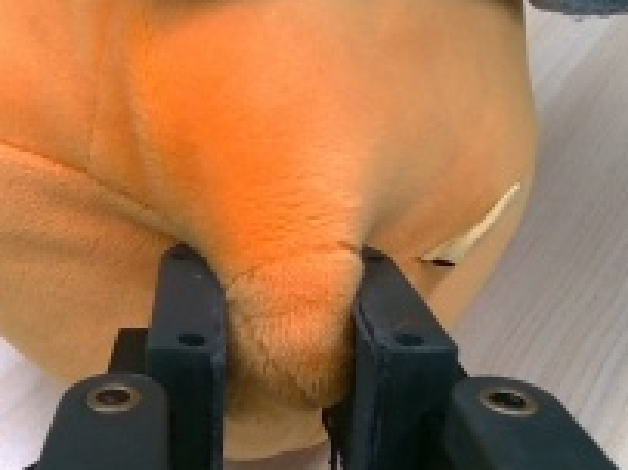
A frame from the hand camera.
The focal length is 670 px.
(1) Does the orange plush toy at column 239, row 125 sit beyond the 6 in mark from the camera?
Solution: nope
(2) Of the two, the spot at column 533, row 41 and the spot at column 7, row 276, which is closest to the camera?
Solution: the spot at column 7, row 276
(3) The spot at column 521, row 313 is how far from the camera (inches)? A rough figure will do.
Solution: approximately 7 in
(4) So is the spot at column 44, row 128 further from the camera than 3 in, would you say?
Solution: yep
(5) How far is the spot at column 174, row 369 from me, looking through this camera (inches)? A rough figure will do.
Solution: approximately 3 in
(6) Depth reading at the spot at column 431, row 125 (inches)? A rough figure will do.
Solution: approximately 5 in
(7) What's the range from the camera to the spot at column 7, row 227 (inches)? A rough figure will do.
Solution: approximately 4 in
